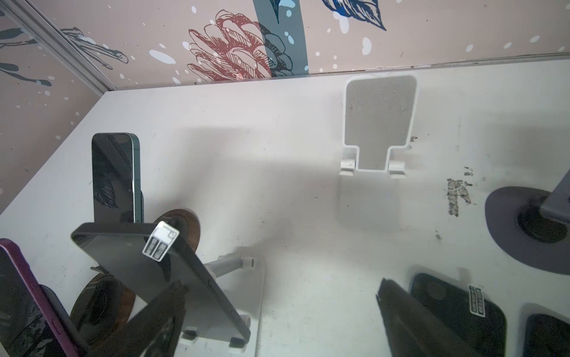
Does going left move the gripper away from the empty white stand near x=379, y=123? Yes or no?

yes

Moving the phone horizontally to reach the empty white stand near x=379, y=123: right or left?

right

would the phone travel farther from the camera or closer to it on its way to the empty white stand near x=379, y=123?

farther

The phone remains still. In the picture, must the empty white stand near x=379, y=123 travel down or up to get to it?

down

